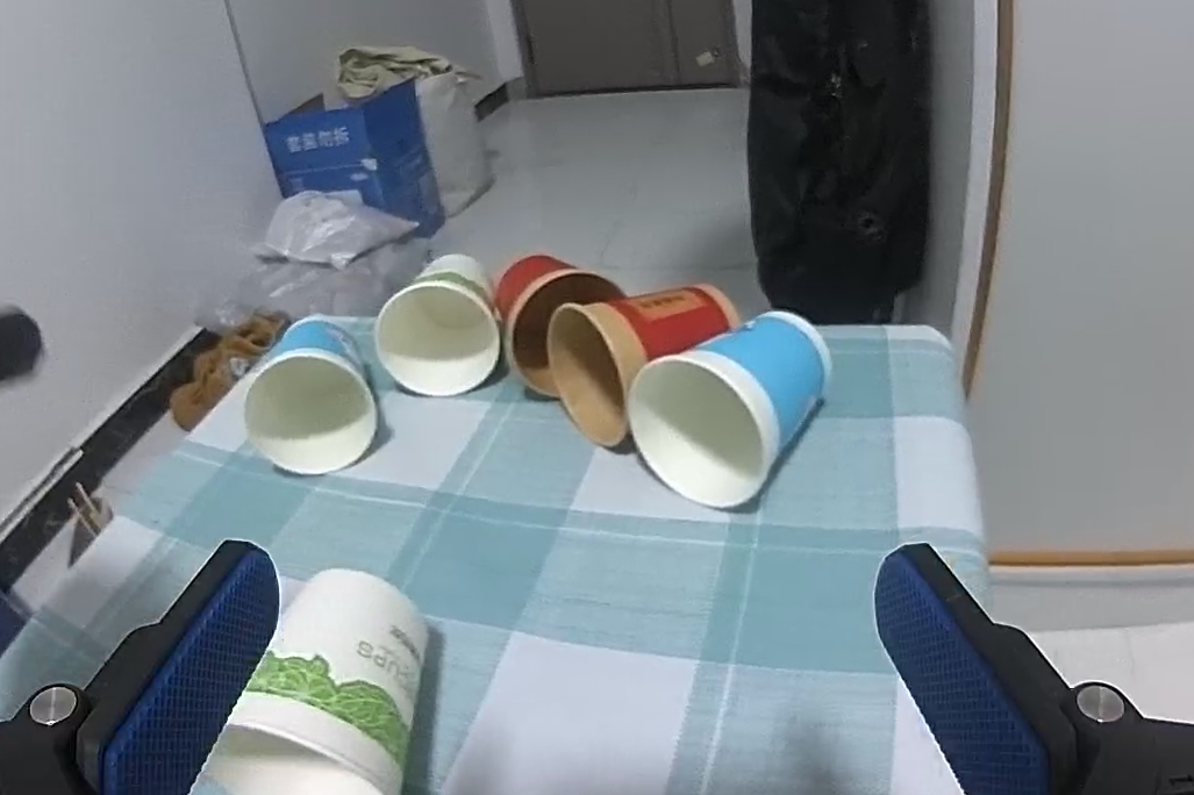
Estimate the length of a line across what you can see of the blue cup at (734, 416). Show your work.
Actual size ≈ 9.7 cm
Edge pixels: (642, 456), (830, 376)
Apparent size = √((830 − 642)² + (456 − 376)²) = 204 px
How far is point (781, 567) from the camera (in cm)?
27.4
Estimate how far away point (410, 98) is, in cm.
155.8
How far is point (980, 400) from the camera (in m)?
0.486
